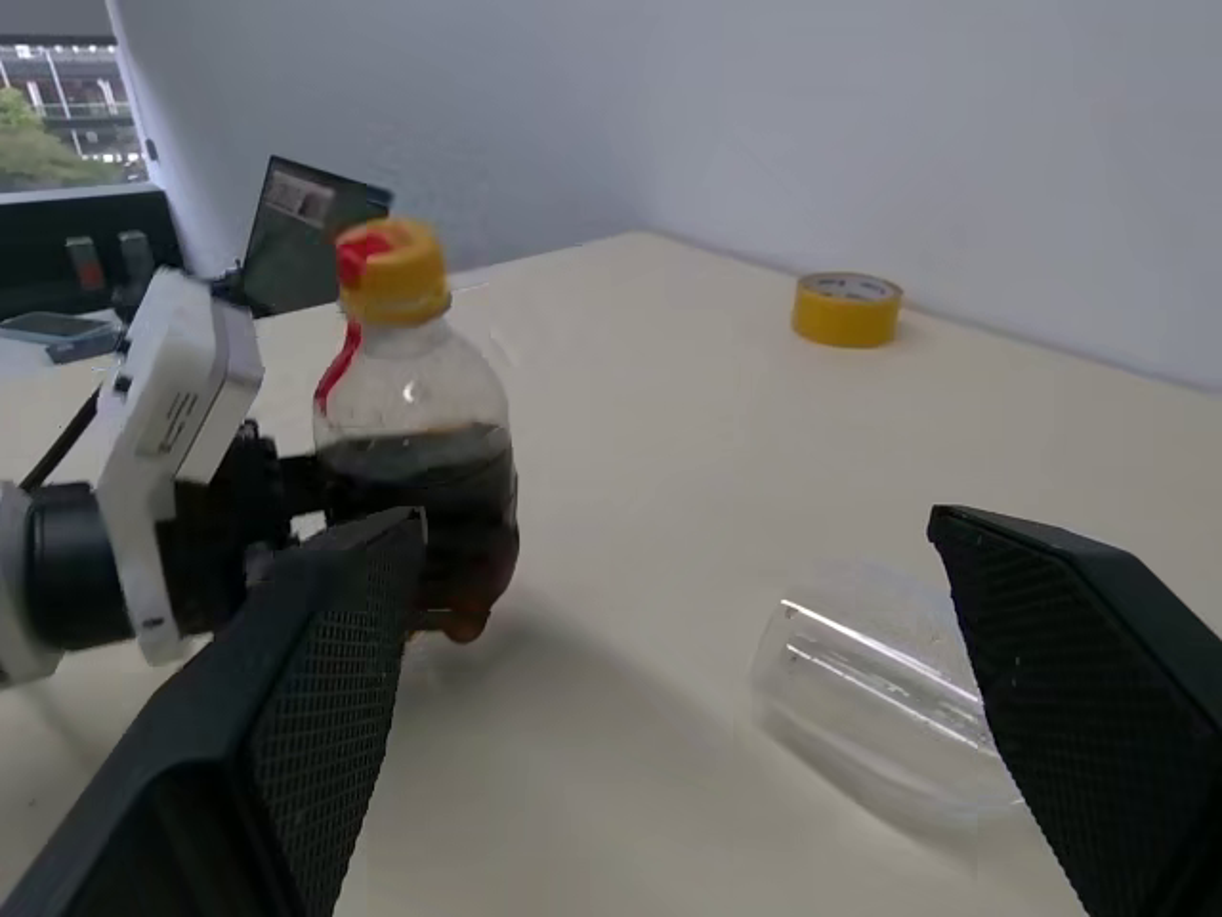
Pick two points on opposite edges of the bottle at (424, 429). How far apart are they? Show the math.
Actual size ≈ 6.0 cm
Edges: (315, 444), (506, 419)
Size in the image = √((506 - 315)² + (444 - 419)²) = 193 px
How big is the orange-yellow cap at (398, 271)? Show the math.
Actual size ≈ 2.9 cm
Edges: (338, 277), (443, 267)
Size in the image = √((443 - 338)² + (277 - 267)²) = 105 px
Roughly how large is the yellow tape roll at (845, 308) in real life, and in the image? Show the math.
Actual size ≈ 8.0 cm
Edges: (797, 299), (896, 319)
Size in the image = √((896 - 797)² + (319 - 299)²) = 101 px
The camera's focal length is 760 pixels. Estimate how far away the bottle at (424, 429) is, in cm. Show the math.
Depth = focal length · actual size / size in the image = 760 · 6.0 / 193 = 23.6 cm
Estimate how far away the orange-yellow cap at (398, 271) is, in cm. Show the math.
Depth = focal length · actual size / size in the image = 760 · 2.9 / 105 = 21.0 cm
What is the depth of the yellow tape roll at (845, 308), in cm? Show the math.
Depth = focal length · actual size / size in the image = 760 · 8.0 / 101 = 60.2 cm
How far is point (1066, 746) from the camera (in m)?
0.074
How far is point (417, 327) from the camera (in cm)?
22.0
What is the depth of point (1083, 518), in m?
0.408
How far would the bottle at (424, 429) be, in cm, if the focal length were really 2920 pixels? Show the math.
Depth = focal length · actual size / size in the image = 2920 · 6.0 / 193 = 90.8 cm
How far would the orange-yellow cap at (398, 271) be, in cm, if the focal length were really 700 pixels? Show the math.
Depth = focal length · actual size / size in the image = 700 · 2.9 / 105 = 19.3 cm
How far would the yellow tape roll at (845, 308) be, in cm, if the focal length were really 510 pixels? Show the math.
Depth = focal length · actual size / size in the image = 510 · 8.0 / 101 = 40.4 cm
